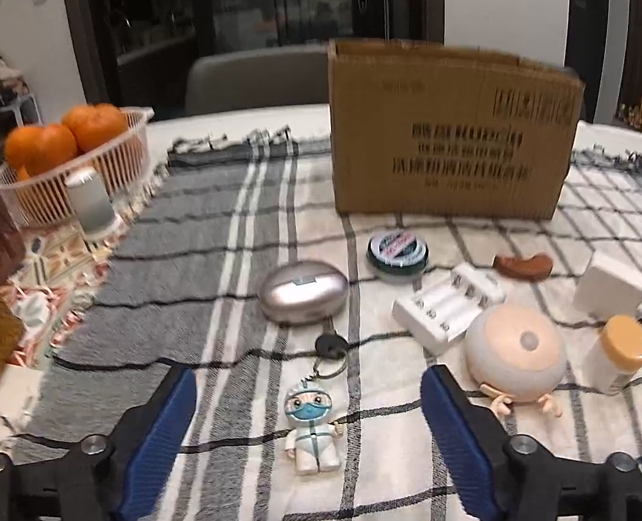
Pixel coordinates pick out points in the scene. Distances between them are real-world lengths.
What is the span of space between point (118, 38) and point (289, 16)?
180.5 centimetres

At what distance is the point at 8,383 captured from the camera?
0.213 meters

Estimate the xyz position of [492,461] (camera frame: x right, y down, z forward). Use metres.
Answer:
(0.038, 0.043, 0.067)

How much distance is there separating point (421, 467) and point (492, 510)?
132 mm

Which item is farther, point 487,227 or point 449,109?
point 487,227

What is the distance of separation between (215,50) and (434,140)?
145.4cm

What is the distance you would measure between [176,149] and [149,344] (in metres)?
0.391

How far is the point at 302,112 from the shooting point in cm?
64.7

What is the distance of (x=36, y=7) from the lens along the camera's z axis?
40.97 inches

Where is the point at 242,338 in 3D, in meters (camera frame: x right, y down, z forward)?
(-0.053, 0.053, 0.250)

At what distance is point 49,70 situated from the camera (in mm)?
1255

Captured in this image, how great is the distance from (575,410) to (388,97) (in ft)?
0.882

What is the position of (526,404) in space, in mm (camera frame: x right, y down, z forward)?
(128, 87, 195)

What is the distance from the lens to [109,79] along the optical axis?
144.0 centimetres

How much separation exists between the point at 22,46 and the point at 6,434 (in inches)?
75.97

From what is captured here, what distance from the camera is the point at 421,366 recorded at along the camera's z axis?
225mm

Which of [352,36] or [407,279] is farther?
[352,36]

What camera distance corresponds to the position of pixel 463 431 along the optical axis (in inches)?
3.15

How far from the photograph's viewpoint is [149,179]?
1.525ft

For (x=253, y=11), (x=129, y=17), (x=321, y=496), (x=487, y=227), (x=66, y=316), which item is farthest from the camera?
(x=129, y=17)

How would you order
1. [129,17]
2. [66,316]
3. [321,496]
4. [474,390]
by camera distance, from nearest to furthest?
[321,496] → [474,390] → [66,316] → [129,17]

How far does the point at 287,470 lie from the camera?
6.95 inches

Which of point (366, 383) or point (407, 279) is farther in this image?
point (407, 279)
